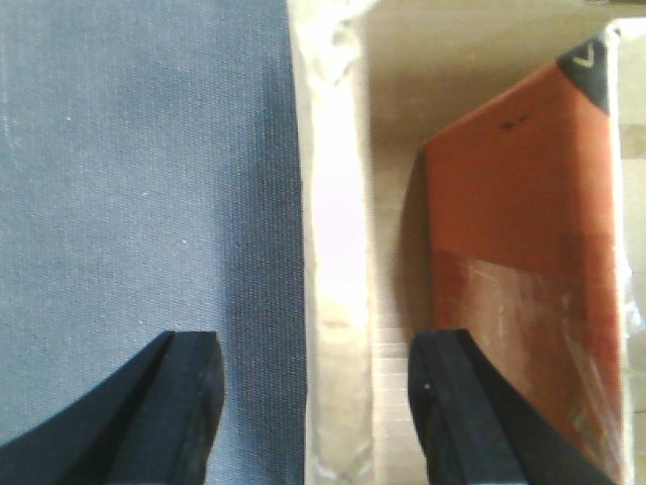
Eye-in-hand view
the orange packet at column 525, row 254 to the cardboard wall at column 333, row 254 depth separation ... 4.8 centimetres
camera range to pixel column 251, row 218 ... 25.3 centimetres
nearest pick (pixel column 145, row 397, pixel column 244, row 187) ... Pixel column 145, row 397
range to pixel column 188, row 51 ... 25.1 centimetres
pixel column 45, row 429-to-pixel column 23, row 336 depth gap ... 17.4 centimetres
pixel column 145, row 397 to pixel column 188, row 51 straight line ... 20.5 centimetres
